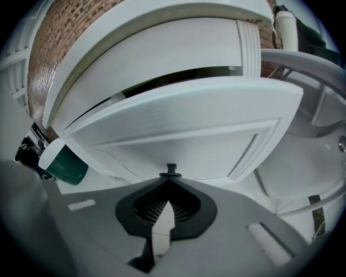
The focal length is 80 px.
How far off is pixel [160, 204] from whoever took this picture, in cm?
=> 8.6
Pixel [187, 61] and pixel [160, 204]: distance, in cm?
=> 21.4
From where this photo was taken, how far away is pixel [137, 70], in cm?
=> 11.9
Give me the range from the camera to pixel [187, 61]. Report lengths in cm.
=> 10.8
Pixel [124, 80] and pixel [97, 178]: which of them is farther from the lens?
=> pixel [97, 178]
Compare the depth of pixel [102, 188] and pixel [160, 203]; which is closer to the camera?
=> pixel [160, 203]
